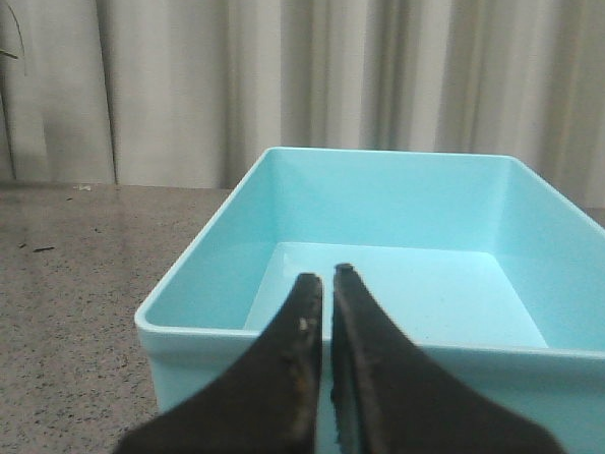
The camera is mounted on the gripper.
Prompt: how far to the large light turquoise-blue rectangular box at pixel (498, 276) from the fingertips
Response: 0.364 m away.

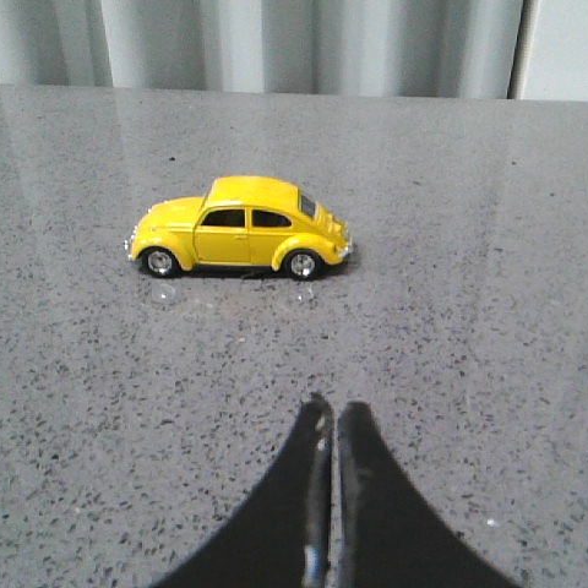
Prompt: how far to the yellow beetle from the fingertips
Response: 0.182 m away.

